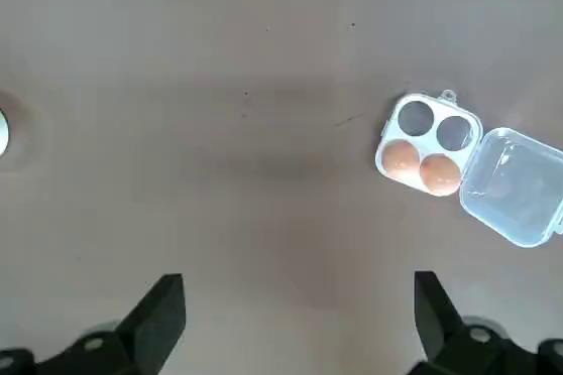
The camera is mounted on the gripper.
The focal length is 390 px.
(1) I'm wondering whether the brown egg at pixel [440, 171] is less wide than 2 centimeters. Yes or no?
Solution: no
